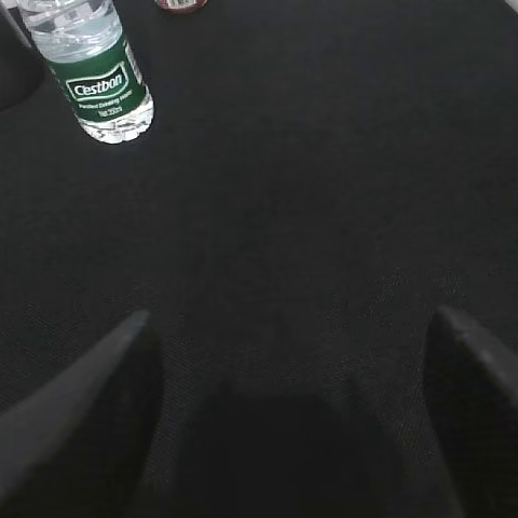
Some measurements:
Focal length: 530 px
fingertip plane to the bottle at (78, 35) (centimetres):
27
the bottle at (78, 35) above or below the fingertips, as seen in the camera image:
above
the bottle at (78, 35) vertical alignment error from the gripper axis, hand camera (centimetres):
up by 5
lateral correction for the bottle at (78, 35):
left
